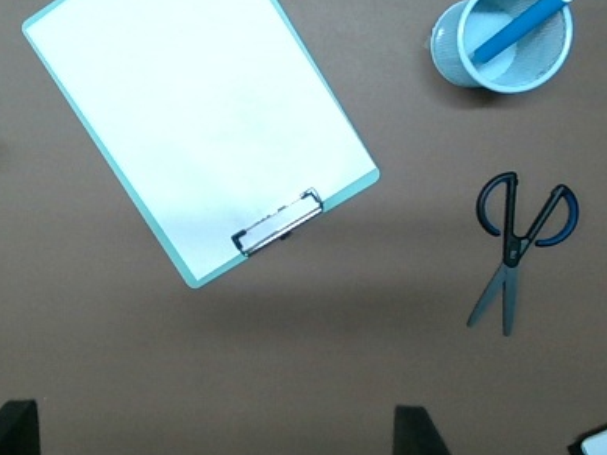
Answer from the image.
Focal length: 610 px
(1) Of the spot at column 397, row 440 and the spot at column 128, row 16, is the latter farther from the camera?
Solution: yes
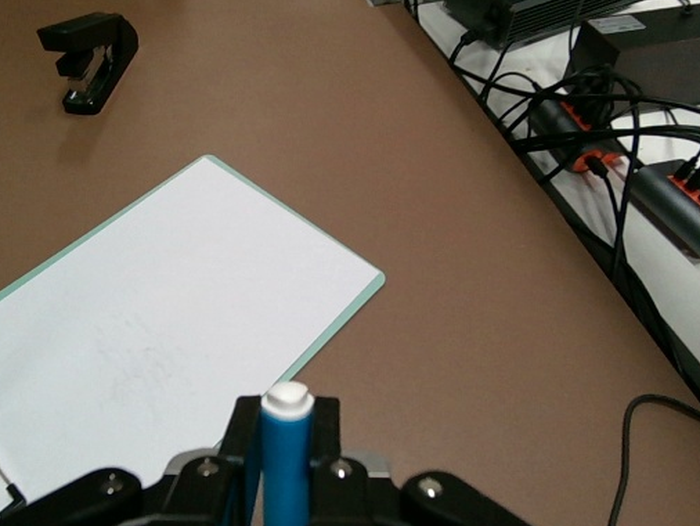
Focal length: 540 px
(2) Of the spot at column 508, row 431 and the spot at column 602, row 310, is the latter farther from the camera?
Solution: yes
